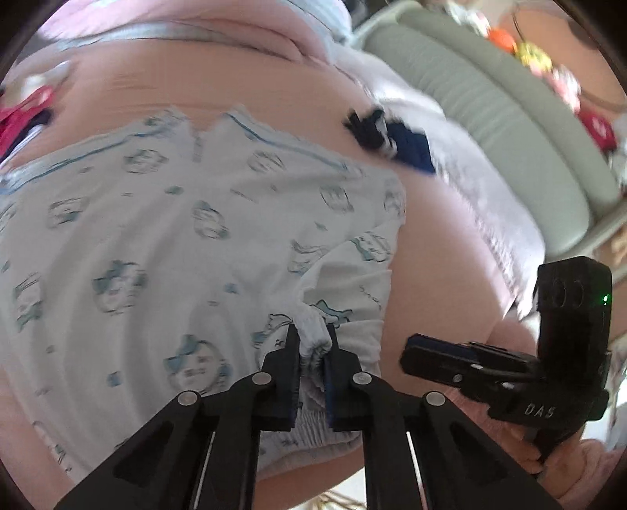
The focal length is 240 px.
Which one is more in the foreground, point (205, 131) or point (311, 131)?
(1) point (311, 131)
(2) point (205, 131)

2

Which one is more in the foreground, the pale blue garment seen at (176, 235) or the grey-green padded headboard seen at (490, 118)?
(1) the grey-green padded headboard
(2) the pale blue garment

2

Which one is more in the foreground, point (343, 356) or the pink bed seen at (439, 267)?
(1) point (343, 356)
(2) the pink bed seen at (439, 267)

1

Which one is more in the foreground, point (174, 230) or point (284, 173)?
(1) point (174, 230)
(2) point (284, 173)

1

